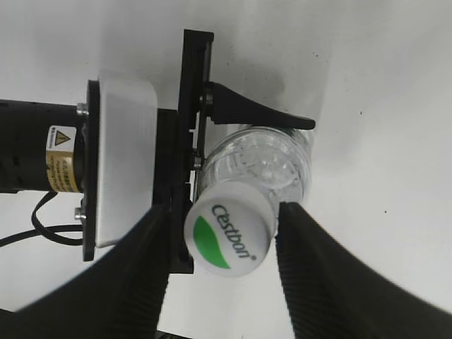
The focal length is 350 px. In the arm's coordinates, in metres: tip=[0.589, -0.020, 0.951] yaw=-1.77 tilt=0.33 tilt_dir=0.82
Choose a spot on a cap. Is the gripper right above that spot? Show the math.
Cap: pixel (230, 236)
Spot straight below the gripper: (224, 228)
Offset right in the picture ≈ 0.003 m
Offset up in the picture ≈ 0.000 m
Picture right, in the arm's axes = (cos(yaw), sin(yaw)) = (cos(-1.77), sin(-1.77)) = (-0.198, -0.980)
Picture up, in the arm's axes = (-sin(yaw), cos(yaw)) = (0.980, -0.198)
Move = offset right * picture right + offset up * picture up = 0.003 * (-0.198, -0.980) + 0.000 * (0.980, -0.198) = (-0.001, -0.003) m
New position = tip + move = (0.589, -0.020) + (-0.001, -0.003) = (0.588, -0.023) m
Length of the move = sqrt((-0.001)^2 + (-0.003)^2) = 0.003 m
Lined up (within 0.02 m)? 0.003 < 0.02, so yes
